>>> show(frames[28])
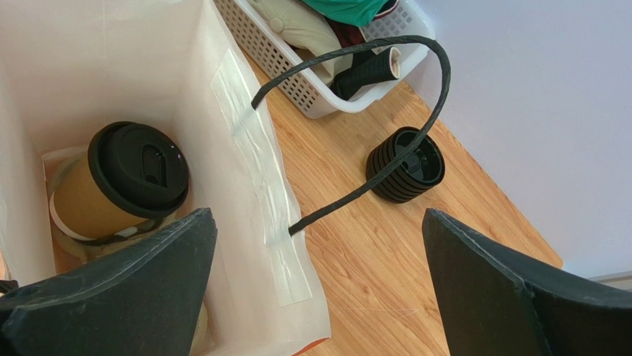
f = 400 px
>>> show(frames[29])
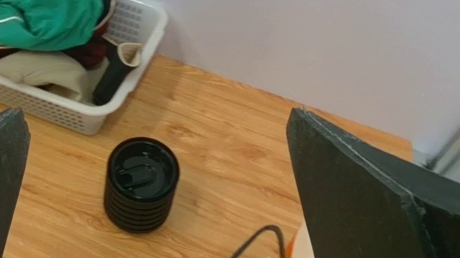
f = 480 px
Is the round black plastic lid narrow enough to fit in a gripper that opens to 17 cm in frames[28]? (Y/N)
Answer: Y
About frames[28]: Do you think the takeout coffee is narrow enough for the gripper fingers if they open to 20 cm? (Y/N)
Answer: Y
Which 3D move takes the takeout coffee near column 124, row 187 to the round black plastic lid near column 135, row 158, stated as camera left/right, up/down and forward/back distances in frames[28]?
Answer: 0.3 cm right, then 2.4 cm up, then 1.3 cm forward
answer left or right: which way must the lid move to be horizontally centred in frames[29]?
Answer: right
